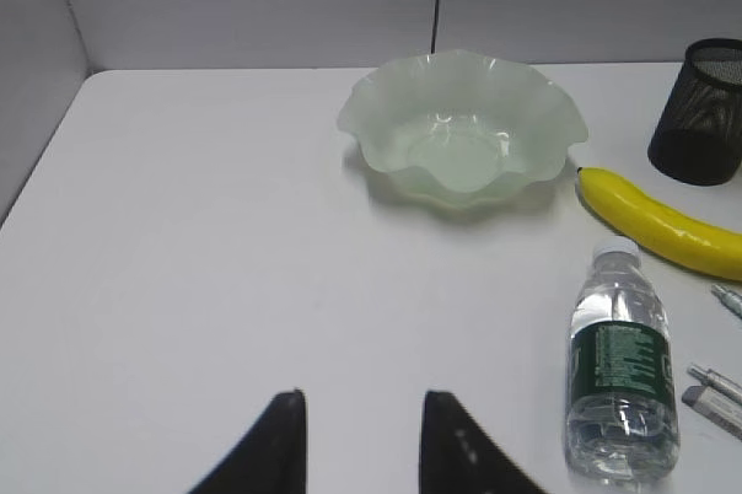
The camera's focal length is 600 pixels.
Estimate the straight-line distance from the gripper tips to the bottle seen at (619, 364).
Around 264 millimetres to the bottle seen at (619, 364).
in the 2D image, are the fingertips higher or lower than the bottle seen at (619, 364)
In the 2D image, the fingertips appear lower than the bottle seen at (619, 364).
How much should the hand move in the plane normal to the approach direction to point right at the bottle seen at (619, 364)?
You'd move 146 millimetres to the right and 93 millimetres down.
